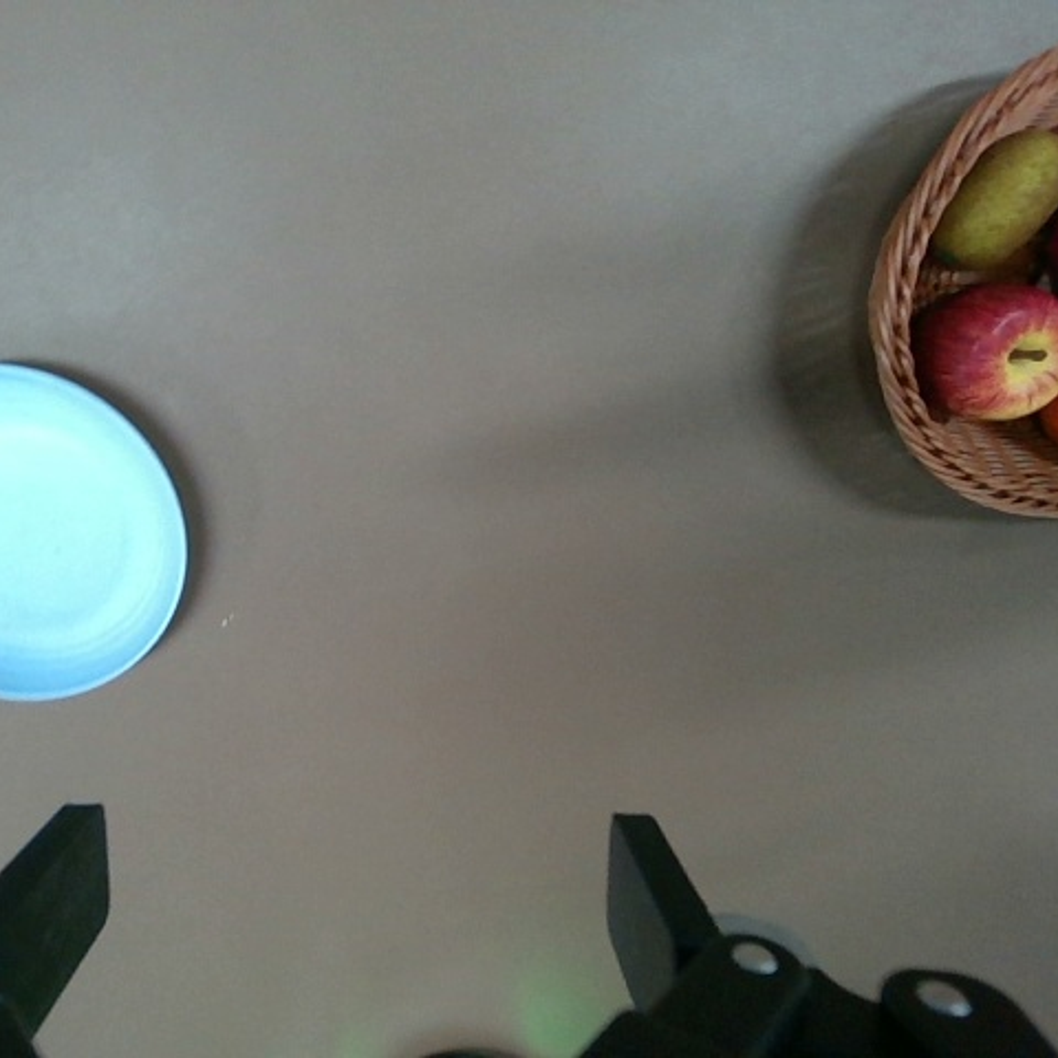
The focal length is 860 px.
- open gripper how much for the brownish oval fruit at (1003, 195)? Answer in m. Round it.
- 0.04 meters wide.
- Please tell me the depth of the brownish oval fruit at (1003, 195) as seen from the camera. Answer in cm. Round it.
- That's 41 centimeters.
